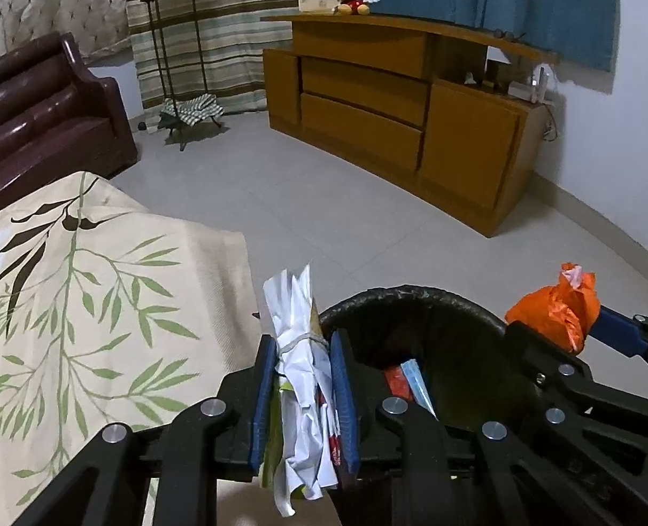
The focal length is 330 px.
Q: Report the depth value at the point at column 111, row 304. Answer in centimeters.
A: The camera is 16 cm from the point at column 111, row 304.
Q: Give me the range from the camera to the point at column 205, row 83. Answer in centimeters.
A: Maybe 171 cm.
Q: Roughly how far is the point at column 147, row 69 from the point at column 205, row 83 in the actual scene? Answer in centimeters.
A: I get 46 cm.
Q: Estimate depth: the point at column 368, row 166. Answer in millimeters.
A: The point at column 368, row 166 sits about 1401 mm away.
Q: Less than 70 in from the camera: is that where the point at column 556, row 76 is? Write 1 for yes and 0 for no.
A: 1
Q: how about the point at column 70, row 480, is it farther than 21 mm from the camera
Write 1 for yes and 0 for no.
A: 1
